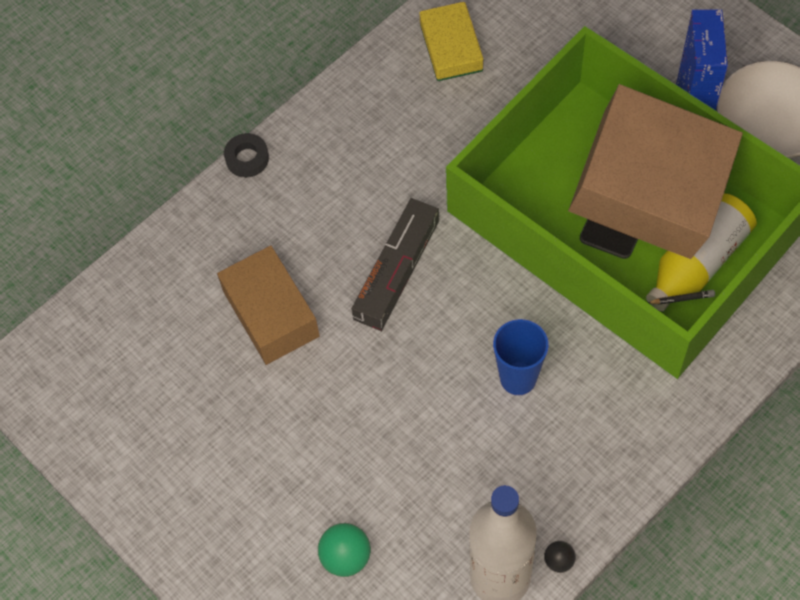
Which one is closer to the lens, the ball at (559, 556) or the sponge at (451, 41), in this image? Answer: It looks like the ball is nearer.
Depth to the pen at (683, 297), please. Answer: Looks like 6.4 feet.
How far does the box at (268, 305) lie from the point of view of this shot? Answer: Around 6.4 feet.
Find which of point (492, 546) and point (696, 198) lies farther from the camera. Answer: Point (696, 198) is farther.
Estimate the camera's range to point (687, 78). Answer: It's roughly 6.6 feet from the lens.
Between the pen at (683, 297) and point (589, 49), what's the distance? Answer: Roughly 1.3 feet in a straight line.
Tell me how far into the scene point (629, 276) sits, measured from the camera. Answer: Roughly 6.6 feet from the viewpoint.
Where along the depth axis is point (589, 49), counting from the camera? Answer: It's roughly 6.8 feet from the lens.
